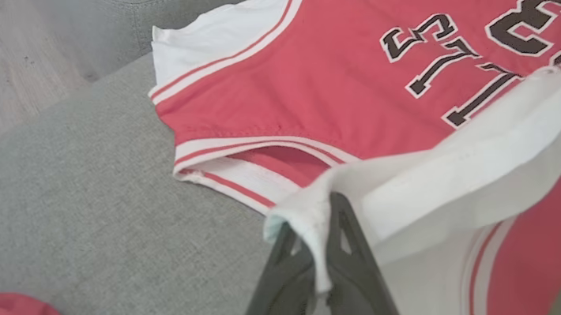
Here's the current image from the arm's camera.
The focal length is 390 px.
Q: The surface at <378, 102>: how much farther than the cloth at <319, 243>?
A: Around 5.5 inches deeper.
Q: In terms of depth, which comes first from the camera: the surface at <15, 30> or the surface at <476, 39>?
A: Going with the surface at <476, 39>.
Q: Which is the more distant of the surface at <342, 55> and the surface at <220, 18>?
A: The surface at <220, 18>, I'd say.
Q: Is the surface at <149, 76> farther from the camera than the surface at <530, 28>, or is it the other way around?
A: The surface at <149, 76>, I'd say.
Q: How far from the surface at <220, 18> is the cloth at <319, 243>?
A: ~11.7 inches
